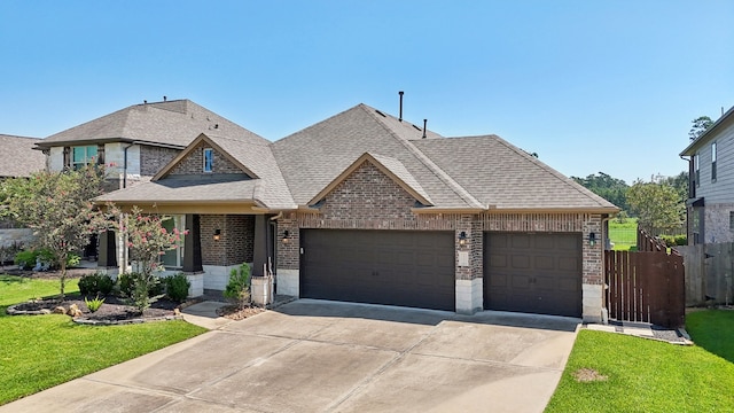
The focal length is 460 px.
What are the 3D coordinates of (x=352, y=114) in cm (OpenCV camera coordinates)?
(-60, -388, 1950)

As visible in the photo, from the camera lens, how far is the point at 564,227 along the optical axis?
11648 millimetres

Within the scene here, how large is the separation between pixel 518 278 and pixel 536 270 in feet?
1.61

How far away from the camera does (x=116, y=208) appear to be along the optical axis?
564 inches

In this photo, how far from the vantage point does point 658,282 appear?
10.9m

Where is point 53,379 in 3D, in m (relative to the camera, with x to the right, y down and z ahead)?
(-5.52, 3.04, 8.17)

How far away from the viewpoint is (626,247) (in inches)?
1176

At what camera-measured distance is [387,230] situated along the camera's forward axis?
13320 mm

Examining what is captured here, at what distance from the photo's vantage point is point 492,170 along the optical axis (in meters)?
14.1

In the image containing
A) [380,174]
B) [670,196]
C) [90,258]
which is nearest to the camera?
[380,174]

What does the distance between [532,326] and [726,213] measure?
40.4 ft

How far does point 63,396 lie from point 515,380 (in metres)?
7.38

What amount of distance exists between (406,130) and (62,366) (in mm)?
14705

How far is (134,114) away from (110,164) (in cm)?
419

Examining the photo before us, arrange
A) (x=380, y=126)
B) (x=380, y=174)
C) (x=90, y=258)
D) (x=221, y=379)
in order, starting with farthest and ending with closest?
(x=90, y=258) > (x=380, y=126) > (x=380, y=174) > (x=221, y=379)

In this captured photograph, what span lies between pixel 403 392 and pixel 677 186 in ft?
287

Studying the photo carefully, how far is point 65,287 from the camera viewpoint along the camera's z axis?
17.0 metres

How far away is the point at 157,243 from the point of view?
12414 millimetres

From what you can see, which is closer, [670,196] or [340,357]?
[340,357]

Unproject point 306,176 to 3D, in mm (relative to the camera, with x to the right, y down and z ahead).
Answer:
(-2080, -1050, 16047)

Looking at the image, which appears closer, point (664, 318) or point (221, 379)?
point (221, 379)

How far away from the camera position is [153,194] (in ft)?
49.6

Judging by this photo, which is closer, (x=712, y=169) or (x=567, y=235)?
(x=567, y=235)
